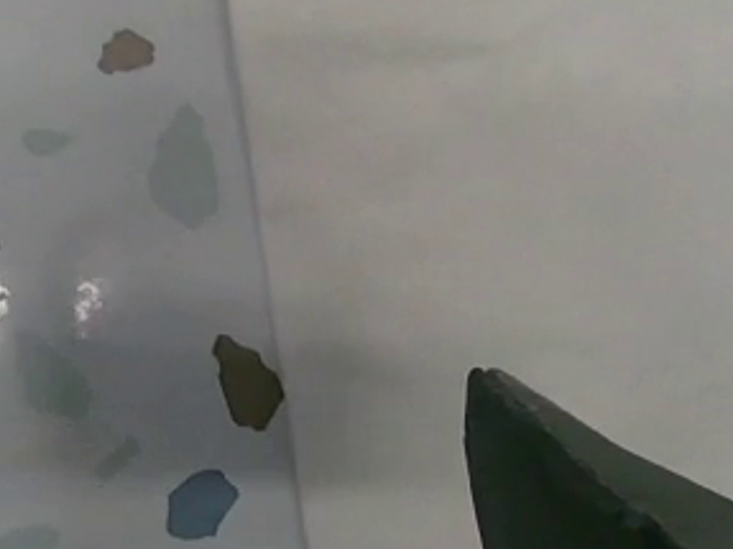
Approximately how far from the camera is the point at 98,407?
18.4 cm

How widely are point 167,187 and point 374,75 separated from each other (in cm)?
4.2

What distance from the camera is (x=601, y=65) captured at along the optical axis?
0.594 feet

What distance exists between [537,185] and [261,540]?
85 mm

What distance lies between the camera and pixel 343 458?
7.56 inches

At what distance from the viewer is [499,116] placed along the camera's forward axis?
181 mm

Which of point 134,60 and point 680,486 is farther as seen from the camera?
point 134,60

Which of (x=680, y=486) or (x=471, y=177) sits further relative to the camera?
(x=471, y=177)

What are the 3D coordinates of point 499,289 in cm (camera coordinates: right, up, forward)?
(2.4, -0.3, 18.8)

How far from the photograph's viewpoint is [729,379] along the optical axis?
0.650 ft

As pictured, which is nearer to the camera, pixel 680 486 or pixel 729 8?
pixel 680 486

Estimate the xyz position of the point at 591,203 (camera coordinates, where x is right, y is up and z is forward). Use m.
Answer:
(0.041, 0.013, 0.187)

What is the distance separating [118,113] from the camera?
0.566 ft

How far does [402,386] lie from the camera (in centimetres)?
19.0

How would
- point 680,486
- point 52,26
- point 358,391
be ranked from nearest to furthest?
point 680,486
point 52,26
point 358,391

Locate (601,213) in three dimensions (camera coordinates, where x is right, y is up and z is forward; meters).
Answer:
(0.043, 0.011, 0.187)

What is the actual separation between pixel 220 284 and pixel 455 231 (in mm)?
44

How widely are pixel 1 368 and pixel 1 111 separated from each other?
0.048m

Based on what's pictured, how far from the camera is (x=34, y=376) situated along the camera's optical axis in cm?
18.1

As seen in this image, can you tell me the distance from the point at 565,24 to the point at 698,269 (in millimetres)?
52

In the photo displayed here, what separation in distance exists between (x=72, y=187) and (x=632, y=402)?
0.369 ft

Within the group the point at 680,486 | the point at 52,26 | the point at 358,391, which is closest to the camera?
the point at 680,486

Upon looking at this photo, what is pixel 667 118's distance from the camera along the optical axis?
0.607 feet
